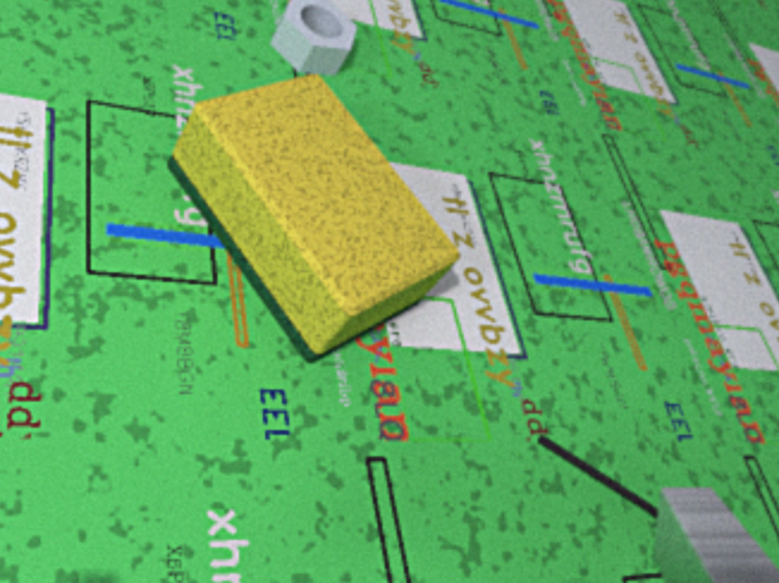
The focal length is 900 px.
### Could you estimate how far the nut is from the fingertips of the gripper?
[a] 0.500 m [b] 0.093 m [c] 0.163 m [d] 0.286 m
[d]

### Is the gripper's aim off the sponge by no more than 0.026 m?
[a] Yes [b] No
[a]

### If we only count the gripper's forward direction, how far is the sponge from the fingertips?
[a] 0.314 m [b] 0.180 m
[b]

